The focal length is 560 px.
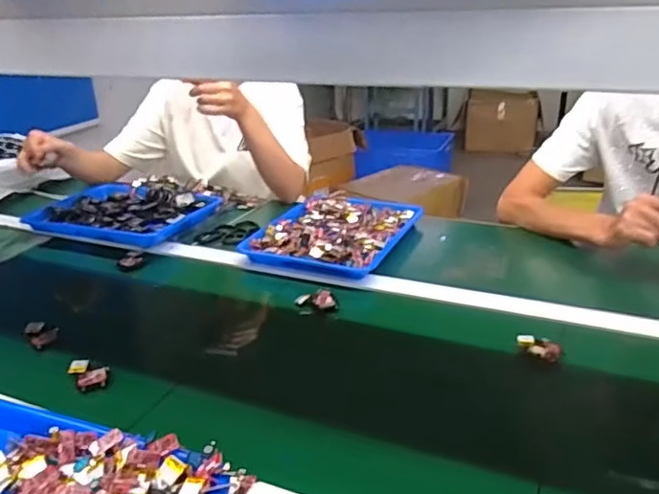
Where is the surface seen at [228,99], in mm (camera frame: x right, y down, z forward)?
(-178, -259, 1005)

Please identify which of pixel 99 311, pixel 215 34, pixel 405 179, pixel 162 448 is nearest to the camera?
pixel 215 34

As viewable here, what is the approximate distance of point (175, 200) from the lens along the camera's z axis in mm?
1115

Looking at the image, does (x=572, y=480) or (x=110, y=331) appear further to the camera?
(x=110, y=331)

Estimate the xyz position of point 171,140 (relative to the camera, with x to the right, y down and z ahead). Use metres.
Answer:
(-0.368, -0.248, 1.328)

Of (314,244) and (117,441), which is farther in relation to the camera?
(314,244)

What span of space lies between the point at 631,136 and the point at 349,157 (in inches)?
67.71

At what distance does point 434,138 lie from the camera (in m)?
2.714

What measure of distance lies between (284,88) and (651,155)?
73.0 centimetres

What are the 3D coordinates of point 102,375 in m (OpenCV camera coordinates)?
(-0.267, 0.151, 0.656)

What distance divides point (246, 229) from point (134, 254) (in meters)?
0.204

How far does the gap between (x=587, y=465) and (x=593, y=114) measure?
0.629m

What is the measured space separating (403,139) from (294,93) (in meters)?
1.713

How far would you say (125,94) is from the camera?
233.8 centimetres

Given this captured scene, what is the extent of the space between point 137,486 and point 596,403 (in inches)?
33.45

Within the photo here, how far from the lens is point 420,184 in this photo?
2.510 m

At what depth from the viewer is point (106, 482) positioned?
1.528 ft

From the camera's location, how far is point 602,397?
1.011 m

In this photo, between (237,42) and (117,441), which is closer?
(237,42)

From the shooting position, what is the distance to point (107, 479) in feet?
1.541

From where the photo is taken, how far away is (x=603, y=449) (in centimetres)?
99.7

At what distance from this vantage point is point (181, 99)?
129.3 centimetres

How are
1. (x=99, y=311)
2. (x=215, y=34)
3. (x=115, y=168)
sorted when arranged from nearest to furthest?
(x=215, y=34) < (x=99, y=311) < (x=115, y=168)
